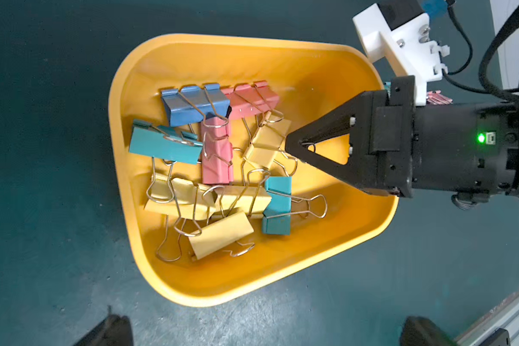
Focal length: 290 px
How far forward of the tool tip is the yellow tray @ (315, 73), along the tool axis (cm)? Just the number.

22.9

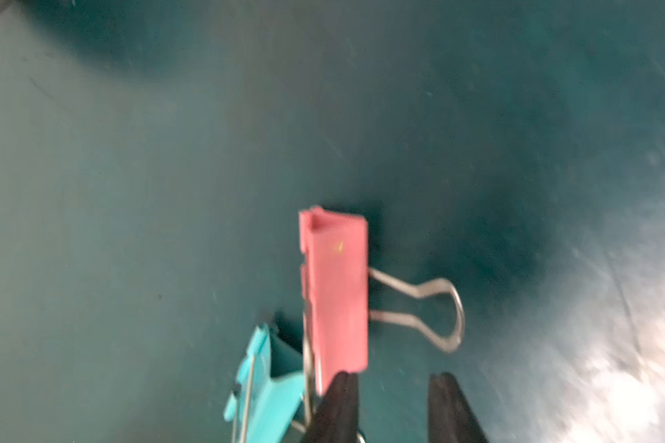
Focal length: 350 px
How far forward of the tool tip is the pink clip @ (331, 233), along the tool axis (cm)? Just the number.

3.4

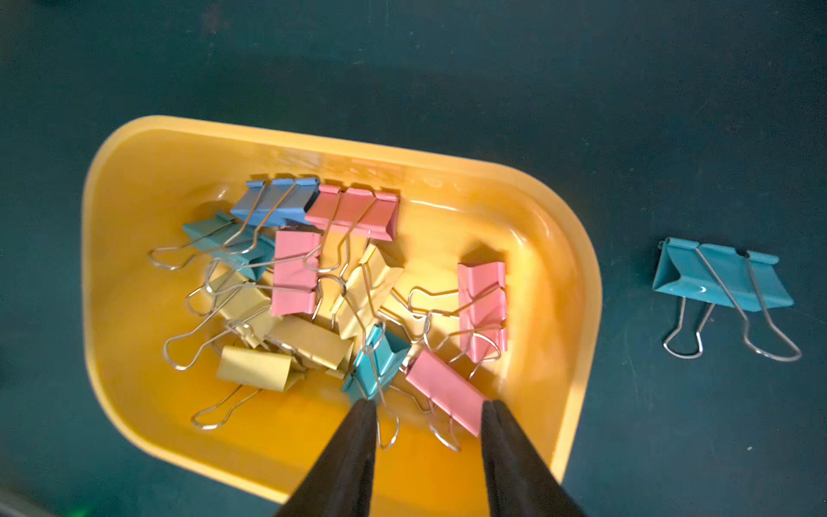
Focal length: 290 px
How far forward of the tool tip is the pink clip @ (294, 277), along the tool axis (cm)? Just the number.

9.7

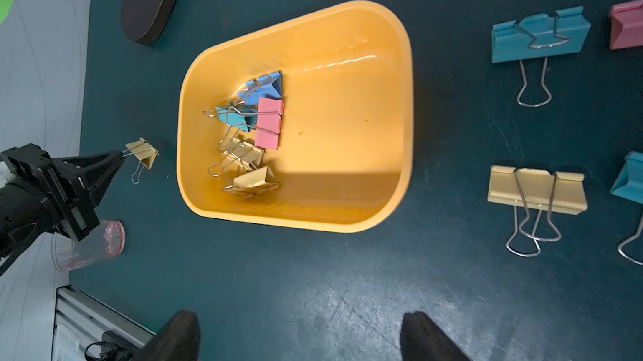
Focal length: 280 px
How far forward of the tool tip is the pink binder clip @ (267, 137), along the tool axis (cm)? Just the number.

23.1

